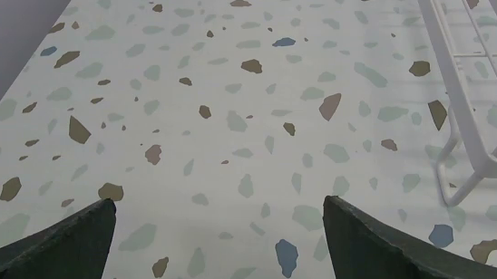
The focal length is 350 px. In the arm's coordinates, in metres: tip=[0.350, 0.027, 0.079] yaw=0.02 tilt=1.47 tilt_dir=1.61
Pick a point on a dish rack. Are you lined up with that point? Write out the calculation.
Dish rack: pixel (489, 165)
Going straight down, the gripper lands at: (239, 260)
Gap right in the image ≈ 0.123 m
Gap up in the image ≈ 0.021 m
Image right, in the arm's axes = (cos(yaw), sin(yaw)) = (cos(0.02), sin(0.02)) = (1.000, 0.020)
Image up, in the arm's axes = (-sin(yaw), cos(yaw)) = (-0.020, 1.000)
Move = gap right × image right + gap up × image up = 0.123 × (1.000, 0.020) + 0.021 × (-0.020, 1.000) = (0.123, 0.023) m
Goal = tip + move = (0.350, 0.027) + (0.123, 0.023) = (0.473, 0.050) m
Distance to move = √(0.123² + 0.023²) = 0.125 m
Lined up (within 0.02 m)? 0.125 ≥ 0.02, so no
